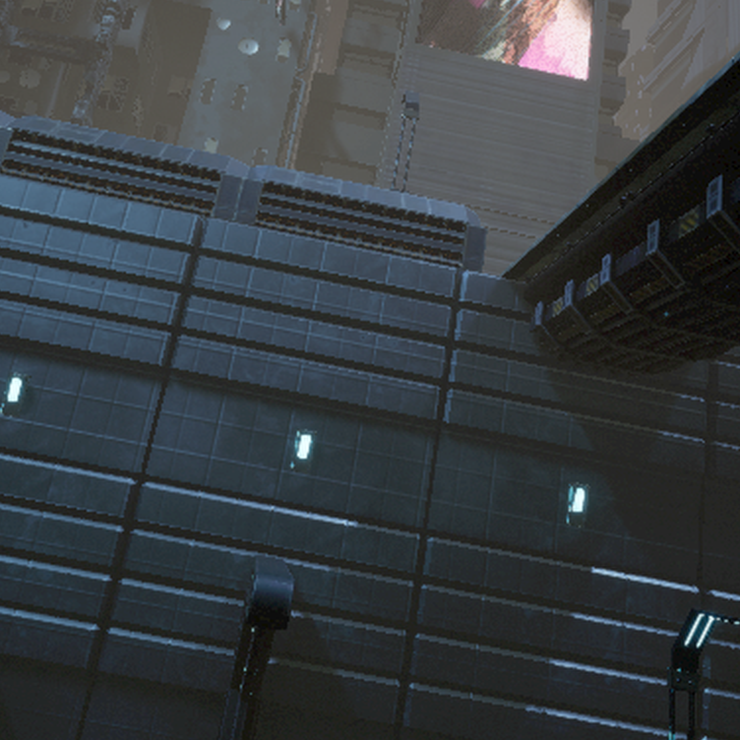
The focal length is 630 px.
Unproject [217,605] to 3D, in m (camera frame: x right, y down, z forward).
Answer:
(-3.05, 4.62, 12.24)

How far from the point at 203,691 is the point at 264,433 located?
16.7 feet

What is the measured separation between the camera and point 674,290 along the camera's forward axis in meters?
10.5

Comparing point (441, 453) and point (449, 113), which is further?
point (449, 113)

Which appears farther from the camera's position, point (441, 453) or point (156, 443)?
point (441, 453)

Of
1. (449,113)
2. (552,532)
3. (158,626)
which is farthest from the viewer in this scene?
(449,113)

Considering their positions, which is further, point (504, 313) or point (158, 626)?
point (504, 313)

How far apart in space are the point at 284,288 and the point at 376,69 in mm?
23134

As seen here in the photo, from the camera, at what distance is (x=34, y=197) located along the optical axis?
13.2 metres

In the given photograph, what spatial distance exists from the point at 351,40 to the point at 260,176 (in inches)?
818

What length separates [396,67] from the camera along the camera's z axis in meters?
30.5

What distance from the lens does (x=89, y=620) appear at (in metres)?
11.9

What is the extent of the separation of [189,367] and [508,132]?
21391 millimetres

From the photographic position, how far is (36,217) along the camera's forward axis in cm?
1318

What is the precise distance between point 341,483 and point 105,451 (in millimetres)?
4981

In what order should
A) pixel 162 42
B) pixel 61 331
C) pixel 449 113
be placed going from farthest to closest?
pixel 162 42, pixel 449 113, pixel 61 331

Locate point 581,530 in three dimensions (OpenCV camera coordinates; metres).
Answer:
(4.43, 3.41, 14.14)

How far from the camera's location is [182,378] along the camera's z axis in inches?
520

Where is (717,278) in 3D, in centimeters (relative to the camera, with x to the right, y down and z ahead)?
(500, -135, 979)

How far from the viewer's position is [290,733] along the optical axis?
12225 millimetres

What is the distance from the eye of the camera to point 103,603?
11.9m

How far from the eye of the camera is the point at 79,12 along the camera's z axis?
2790 cm

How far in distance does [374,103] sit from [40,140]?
20.6m
